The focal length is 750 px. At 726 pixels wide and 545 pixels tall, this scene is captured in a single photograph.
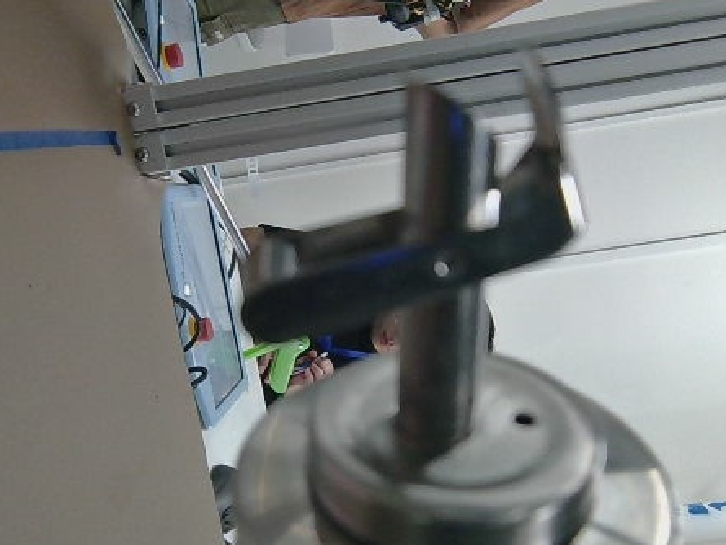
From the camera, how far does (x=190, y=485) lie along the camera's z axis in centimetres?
58.5

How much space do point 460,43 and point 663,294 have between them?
218.9cm

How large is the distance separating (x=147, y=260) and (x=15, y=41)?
7.70 inches

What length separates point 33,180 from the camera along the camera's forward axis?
1.341 feet

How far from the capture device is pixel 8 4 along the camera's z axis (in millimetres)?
411

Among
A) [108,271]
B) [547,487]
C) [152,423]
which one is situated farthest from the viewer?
[152,423]

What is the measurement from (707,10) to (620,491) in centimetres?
47.8

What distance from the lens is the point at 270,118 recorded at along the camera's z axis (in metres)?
0.547

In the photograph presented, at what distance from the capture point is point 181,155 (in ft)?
1.825

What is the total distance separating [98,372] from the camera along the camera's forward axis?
1.477 ft

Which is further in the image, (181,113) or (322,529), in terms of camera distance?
(181,113)

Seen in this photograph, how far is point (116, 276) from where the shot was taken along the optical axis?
50.2 cm

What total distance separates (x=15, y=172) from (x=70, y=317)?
0.286 feet

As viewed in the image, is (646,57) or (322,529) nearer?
(322,529)

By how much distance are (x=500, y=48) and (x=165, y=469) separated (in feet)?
1.251

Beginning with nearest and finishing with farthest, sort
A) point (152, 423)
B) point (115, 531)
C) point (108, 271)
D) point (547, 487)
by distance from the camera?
point (547, 487)
point (115, 531)
point (108, 271)
point (152, 423)

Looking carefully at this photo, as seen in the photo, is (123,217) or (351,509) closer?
(351,509)

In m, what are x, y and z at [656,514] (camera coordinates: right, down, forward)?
(0.059, 0.049, 0.152)

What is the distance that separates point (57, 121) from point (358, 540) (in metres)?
0.381

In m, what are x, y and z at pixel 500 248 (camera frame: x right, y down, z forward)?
(0.027, -0.005, 0.149)

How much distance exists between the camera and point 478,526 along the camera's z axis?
0.136m

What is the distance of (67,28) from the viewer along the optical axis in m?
0.484

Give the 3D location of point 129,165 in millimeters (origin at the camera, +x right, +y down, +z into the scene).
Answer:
(-170, -78, 552)
